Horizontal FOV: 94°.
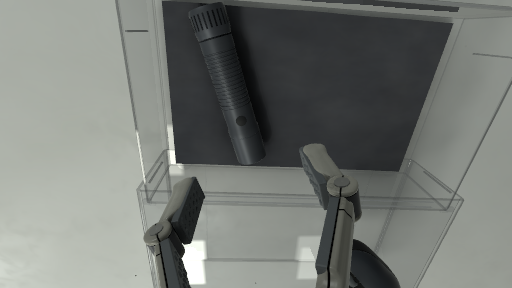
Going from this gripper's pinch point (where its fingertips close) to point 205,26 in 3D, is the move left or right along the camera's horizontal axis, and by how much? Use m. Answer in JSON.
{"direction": "left", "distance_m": 0.038}

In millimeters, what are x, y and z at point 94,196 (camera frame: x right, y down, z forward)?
(-209, 68, 312)

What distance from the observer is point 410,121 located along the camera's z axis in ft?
0.898

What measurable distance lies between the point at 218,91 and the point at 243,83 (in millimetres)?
25

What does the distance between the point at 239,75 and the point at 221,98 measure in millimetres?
27

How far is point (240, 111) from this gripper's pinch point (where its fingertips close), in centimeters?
11.5

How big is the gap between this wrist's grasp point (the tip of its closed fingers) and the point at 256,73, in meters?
0.149

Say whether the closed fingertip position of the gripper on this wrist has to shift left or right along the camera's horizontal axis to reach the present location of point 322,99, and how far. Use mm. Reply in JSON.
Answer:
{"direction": "right", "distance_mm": 74}

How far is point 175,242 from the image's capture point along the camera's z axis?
10.3 centimetres

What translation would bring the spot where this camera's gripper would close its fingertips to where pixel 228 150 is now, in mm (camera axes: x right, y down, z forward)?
(-29, -14, 152)

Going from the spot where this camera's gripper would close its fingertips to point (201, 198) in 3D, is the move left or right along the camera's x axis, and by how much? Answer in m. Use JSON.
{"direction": "left", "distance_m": 0.028}

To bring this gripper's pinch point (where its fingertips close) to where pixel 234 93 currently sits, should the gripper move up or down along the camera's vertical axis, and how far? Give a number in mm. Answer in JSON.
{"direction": "up", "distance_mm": 68}

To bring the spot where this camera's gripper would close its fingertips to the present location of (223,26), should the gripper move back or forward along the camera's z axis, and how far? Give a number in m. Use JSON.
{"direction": "forward", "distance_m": 0.073}

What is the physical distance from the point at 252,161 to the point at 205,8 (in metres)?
0.144

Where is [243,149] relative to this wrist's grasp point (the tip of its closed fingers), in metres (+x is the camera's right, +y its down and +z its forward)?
(-0.010, -0.016, 0.118)

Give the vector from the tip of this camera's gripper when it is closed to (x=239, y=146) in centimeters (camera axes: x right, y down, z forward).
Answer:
(-1.4, -1.9, 11.8)

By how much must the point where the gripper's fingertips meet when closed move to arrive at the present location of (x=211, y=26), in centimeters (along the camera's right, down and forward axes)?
(-3.3, -11.7, 6.8)

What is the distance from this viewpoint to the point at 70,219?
32.6 centimetres

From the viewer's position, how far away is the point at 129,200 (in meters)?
0.317

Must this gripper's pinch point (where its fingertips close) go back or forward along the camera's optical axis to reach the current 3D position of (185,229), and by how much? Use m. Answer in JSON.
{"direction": "back", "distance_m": 0.018}
